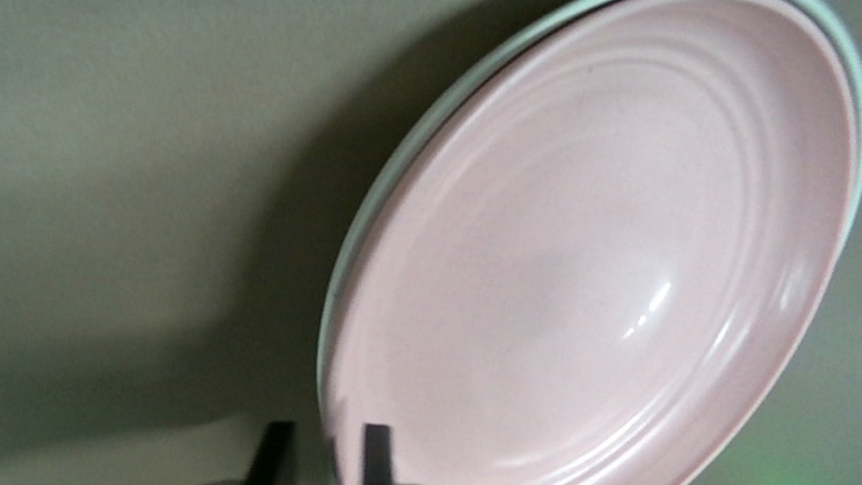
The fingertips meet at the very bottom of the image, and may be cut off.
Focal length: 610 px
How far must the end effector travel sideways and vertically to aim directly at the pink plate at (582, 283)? 77 mm to the right, then 50 mm up
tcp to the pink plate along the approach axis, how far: 27 mm
